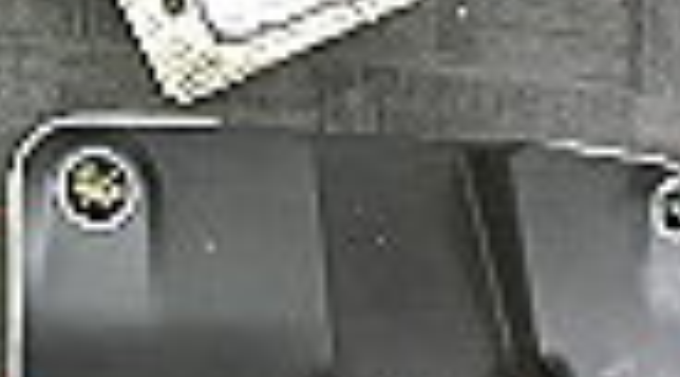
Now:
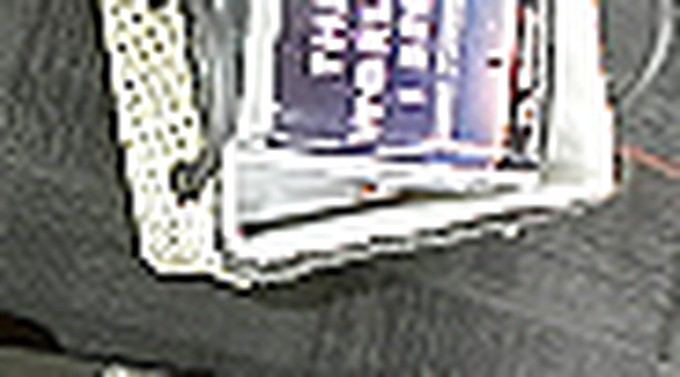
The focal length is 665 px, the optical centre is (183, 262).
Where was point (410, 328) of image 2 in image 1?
[399, 107]
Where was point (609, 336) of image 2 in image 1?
[580, 81]
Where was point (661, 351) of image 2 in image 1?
[634, 85]
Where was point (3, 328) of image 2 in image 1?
hidden
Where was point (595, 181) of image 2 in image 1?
out of view
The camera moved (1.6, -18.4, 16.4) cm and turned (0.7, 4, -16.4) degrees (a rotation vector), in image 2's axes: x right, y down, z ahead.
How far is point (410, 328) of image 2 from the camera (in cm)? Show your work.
In image 1: (399, 107)
Lens distortion: small
Without the rotation = (399, 107) rotated by (-0.7, -4, 16.4) degrees = (382, 178)
Disparity in y = 178 - 328 = -150 px
Pixels from centre = 178 - 262 = -84 px
Depth = (focal length * move down - pixels from centre * move ahead) / disparity = (665 * (-18.4) - (-84) * 16.4) / (-150) = (-12236 - (-1377.6)) / (-150) = -10858.4 / (-150) = 72.4 cm
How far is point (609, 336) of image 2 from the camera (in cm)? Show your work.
In image 1: (580, 81)
Lens distortion: small
Without the rotation = (580, 81) rotated by (-0.7, -4, 16.4) degrees = (551, 204)
Disparity in y = 204 - 336 = -132 px
Pixels from centre = 204 - 262 = -58 px
Depth = (focal length * move down - pixels from centre * move ahead) / disparity = (665 * (-18.4) - (-58) * 16.4) / (-132) = (-12236 - (-951.2)) / (-132) = -11284.8 / (-132) = 85.5 cm
